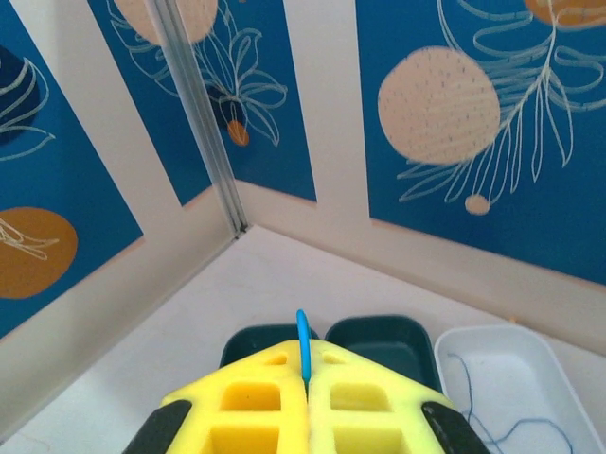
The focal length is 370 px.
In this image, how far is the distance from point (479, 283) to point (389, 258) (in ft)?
0.567

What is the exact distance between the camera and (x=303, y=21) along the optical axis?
1.823 ft

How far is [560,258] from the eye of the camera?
0.534 m

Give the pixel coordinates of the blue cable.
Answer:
(303, 340)

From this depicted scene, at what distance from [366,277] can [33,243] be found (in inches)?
24.24

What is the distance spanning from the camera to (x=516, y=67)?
1.405 ft

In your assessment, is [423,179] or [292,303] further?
[292,303]

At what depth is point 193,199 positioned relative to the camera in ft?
2.911

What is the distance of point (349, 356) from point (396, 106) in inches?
20.73

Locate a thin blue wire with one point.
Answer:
(470, 392)

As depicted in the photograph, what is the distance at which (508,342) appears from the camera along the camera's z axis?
1.891ft

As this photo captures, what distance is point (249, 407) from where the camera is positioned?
7.3 centimetres

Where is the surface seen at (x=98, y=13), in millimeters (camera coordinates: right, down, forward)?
(-340, -359, 619)

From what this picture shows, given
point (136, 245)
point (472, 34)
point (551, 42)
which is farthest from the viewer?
point (136, 245)

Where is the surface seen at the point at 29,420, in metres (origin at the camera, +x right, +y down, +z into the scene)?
(-0.492, 0.351, 0.669)

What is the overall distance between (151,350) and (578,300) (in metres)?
0.739

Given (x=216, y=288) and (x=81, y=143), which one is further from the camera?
(x=216, y=288)

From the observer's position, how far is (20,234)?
0.611 m

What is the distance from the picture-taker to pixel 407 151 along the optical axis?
58.3cm
